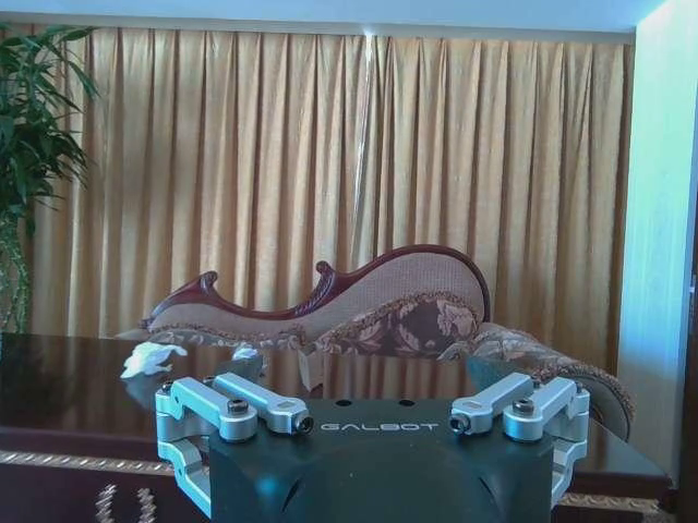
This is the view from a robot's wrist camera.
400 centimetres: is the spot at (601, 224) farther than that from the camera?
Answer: No
